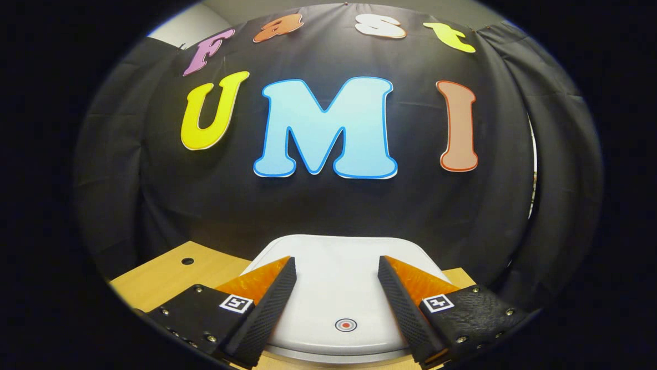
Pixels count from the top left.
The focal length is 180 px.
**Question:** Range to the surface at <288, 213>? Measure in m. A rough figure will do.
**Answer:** 0.46

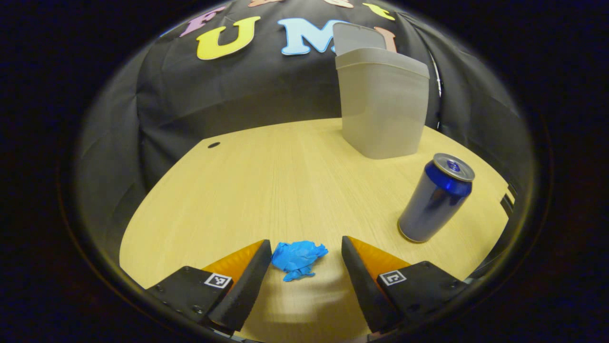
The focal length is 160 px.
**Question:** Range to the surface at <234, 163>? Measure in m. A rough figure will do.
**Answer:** 0.40

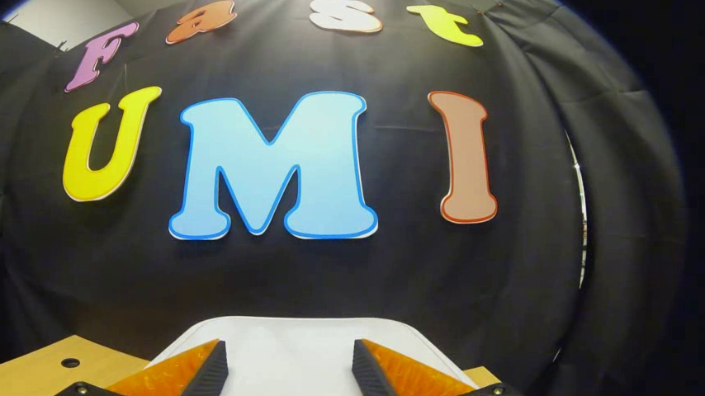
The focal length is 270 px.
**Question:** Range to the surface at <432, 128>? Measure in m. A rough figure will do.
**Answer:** 0.48

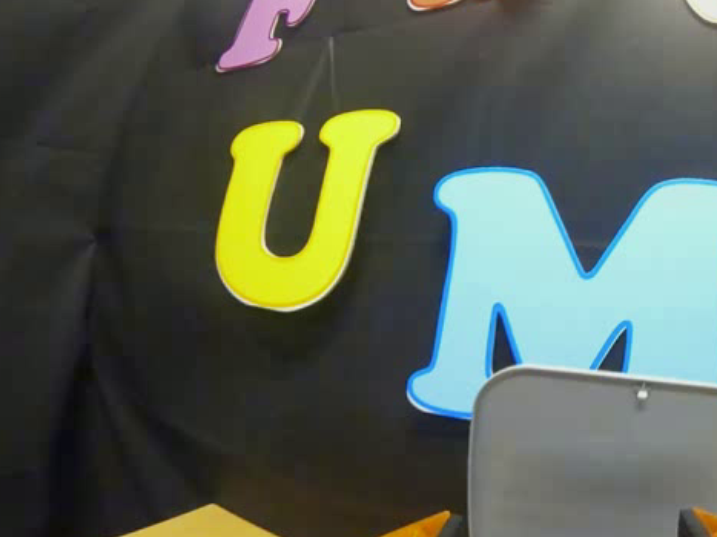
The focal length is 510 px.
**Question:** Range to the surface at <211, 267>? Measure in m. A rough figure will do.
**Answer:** 0.76

